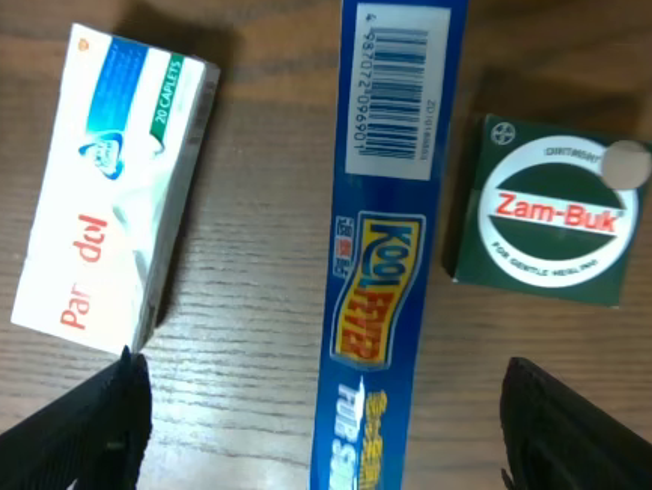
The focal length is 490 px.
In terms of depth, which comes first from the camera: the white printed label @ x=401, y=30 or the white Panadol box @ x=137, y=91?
The white printed label.

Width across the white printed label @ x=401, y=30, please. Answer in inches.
0.7 inches.

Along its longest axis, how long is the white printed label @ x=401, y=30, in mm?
34 millimeters.

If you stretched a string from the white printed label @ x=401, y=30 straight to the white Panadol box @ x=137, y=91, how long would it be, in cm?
11.5 centimeters.

